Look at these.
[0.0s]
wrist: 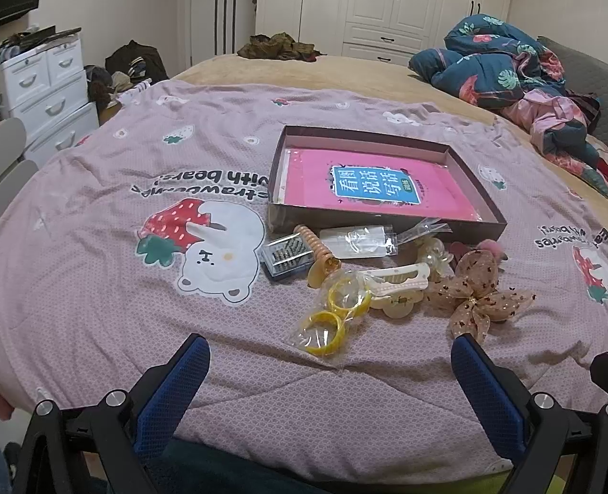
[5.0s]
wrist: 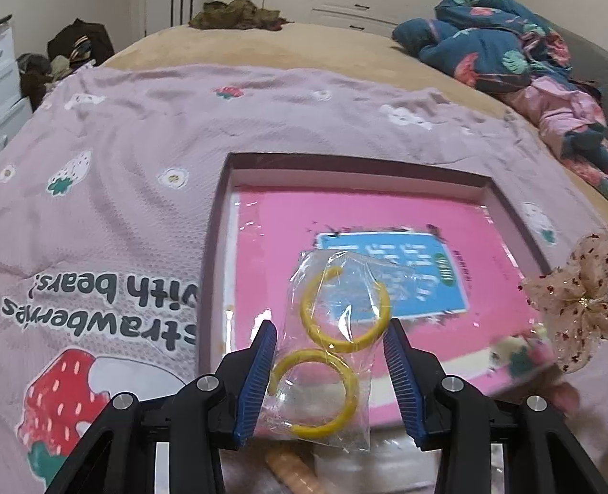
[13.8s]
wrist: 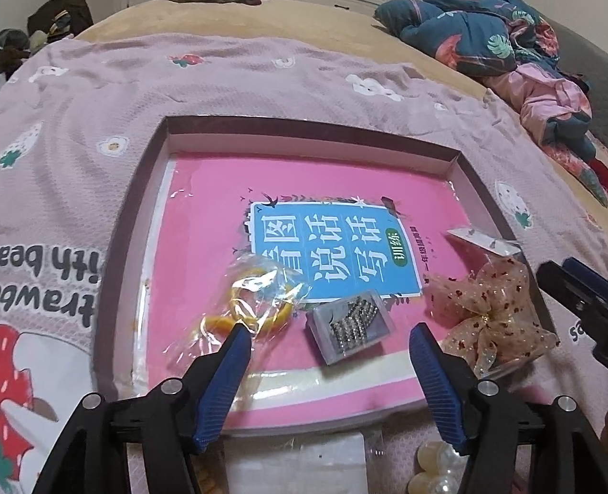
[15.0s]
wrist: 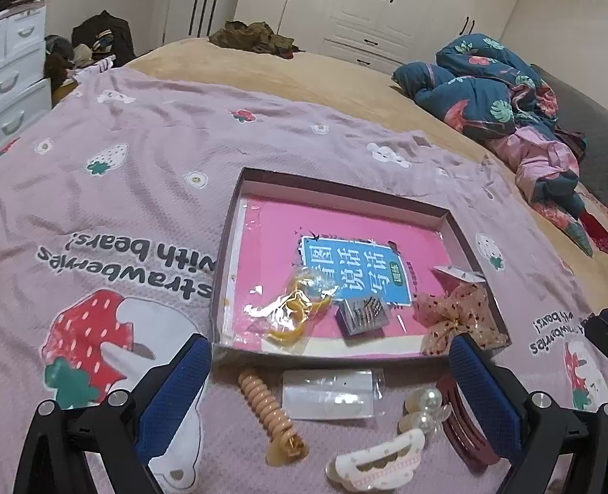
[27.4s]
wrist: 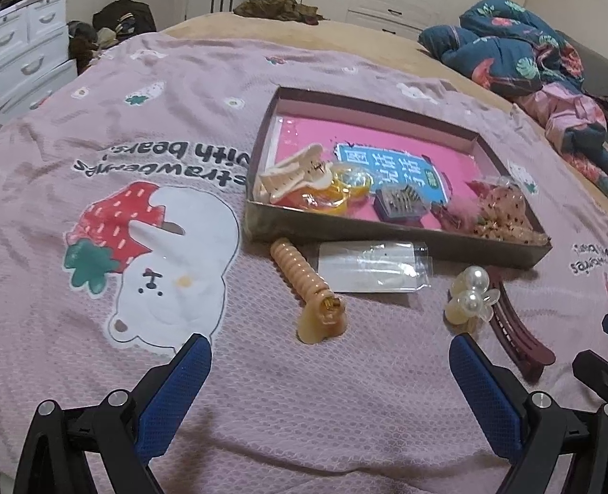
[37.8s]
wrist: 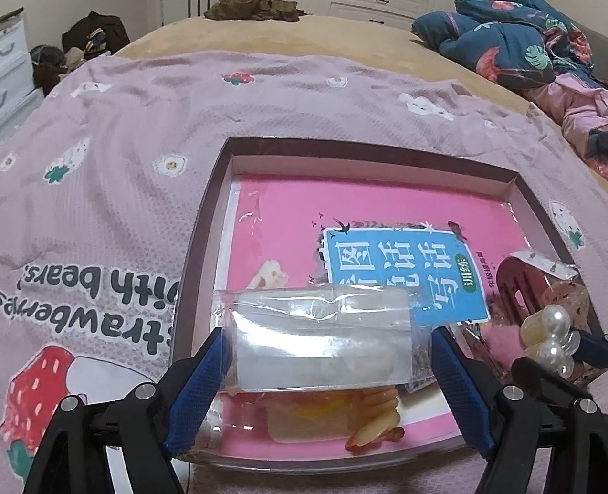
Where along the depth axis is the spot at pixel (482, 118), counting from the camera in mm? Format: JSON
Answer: {"result_mm": 419}
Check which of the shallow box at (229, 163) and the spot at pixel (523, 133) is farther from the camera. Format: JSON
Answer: {"result": "spot at pixel (523, 133)"}
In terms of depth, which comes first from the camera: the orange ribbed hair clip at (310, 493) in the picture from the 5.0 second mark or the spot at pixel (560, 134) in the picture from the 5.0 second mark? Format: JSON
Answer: {"result": "orange ribbed hair clip at (310, 493) in the picture from the 5.0 second mark"}
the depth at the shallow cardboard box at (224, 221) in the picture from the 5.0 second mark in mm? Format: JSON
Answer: {"result_mm": 237}
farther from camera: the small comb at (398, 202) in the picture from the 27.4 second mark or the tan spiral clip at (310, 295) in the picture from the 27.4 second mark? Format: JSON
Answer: {"result": "small comb"}
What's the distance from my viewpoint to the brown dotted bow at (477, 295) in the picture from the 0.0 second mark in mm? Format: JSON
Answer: {"result_mm": 251}
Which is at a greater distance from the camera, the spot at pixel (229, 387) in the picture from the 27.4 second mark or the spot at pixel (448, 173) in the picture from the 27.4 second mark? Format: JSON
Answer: {"result": "spot at pixel (448, 173) in the picture from the 27.4 second mark"}
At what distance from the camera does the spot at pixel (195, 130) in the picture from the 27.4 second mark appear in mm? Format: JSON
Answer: {"result_mm": 299}
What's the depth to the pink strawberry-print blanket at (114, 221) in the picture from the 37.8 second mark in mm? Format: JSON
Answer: {"result_mm": 201}
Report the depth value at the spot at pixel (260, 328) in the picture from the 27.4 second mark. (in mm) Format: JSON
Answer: {"result_mm": 175}
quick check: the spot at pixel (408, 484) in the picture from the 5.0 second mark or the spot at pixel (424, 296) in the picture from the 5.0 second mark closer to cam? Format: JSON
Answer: {"result": "spot at pixel (408, 484) in the picture from the 5.0 second mark"}
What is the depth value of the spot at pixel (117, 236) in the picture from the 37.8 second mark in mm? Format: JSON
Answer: {"result_mm": 193}
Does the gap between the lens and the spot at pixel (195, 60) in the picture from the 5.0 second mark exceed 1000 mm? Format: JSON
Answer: {"result": false}
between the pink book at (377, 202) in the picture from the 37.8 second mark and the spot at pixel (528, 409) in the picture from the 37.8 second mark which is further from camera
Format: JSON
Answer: {"result": "pink book at (377, 202) in the picture from the 37.8 second mark"}
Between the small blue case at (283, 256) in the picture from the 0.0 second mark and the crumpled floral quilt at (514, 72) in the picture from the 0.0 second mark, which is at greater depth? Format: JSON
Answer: {"result": "crumpled floral quilt"}
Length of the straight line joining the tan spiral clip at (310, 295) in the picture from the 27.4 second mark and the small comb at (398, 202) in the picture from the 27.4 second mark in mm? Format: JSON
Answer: {"result_mm": 131}
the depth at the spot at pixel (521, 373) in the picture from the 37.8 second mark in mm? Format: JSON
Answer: {"result_mm": 117}
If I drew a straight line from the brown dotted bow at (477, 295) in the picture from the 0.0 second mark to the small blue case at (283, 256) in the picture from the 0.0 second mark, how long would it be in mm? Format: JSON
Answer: {"result_mm": 195}
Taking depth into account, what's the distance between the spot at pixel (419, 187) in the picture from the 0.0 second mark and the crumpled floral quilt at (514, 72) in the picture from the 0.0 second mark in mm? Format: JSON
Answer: {"result_mm": 1048}
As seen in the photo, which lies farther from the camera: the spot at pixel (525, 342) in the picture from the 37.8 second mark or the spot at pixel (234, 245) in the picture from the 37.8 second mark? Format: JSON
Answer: {"result": "spot at pixel (234, 245) in the picture from the 37.8 second mark"}
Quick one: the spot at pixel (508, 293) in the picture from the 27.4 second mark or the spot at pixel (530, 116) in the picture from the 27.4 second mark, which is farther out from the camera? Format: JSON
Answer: {"result": "spot at pixel (530, 116) in the picture from the 27.4 second mark"}
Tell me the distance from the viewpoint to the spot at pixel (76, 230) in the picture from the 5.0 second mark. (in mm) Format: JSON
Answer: {"result_mm": 213}
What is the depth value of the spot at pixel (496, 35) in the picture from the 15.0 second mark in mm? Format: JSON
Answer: {"result_mm": 1840}
